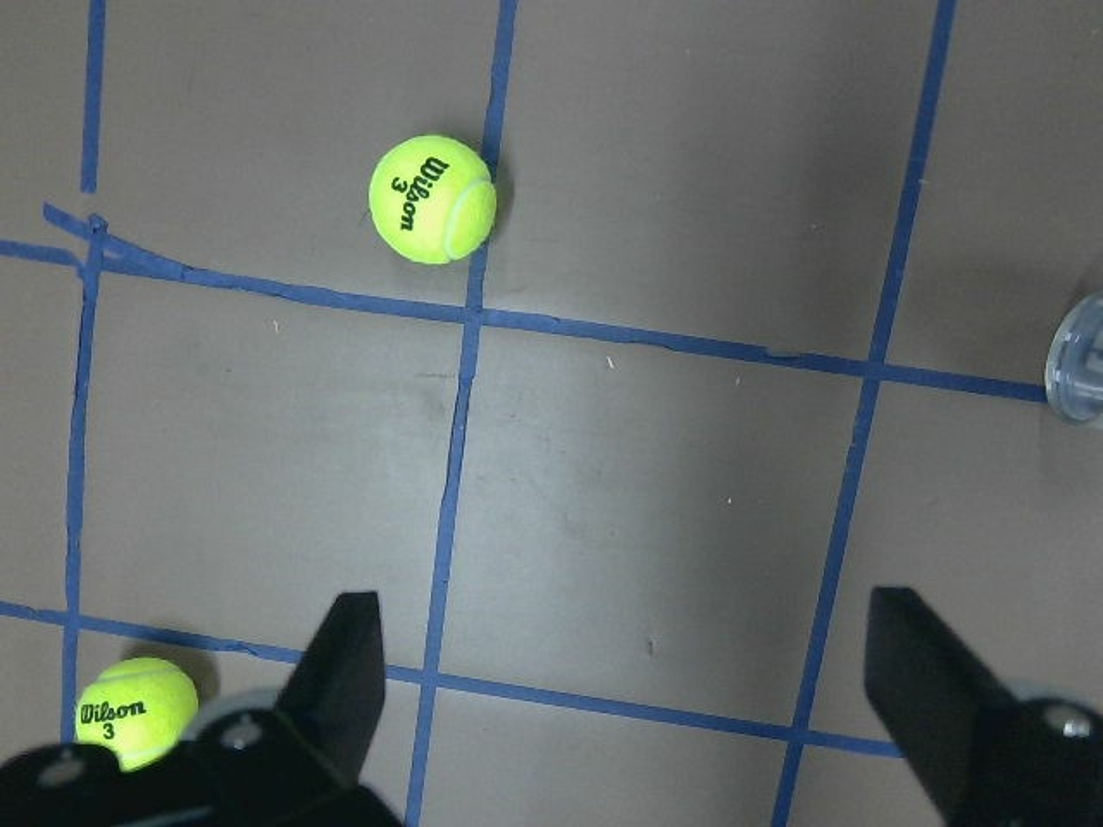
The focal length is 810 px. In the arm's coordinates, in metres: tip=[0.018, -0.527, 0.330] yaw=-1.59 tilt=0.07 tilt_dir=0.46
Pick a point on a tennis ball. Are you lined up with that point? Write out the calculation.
Tennis ball: at (431, 190)
Where the gripper would land: (616, 398)
Offset right in the picture ~ -0.091 m
Offset up in the picture ~ 0.115 m
Picture right, in the arm's axes = (cos(yaw), sin(yaw)) = (cos(-1.59), sin(-1.59)) = (-0.019, -1.000)
Picture up, in the arm's axes = (-sin(yaw), cos(yaw)) = (1.000, -0.019)
Move = offset right * picture right + offset up * picture up = -0.091 * (-0.019, -1.000) + 0.115 * (1.000, -0.019) = (0.117, 0.089) m
New position = tip + move = (0.018, -0.527) + (0.117, 0.089) = (0.135, -0.438) m
Distance to move = sqrt(0.117**2 + 0.089**2) = 0.147 m
Lined up (within 0.02 m)? 0.147 >= 0.02, so no
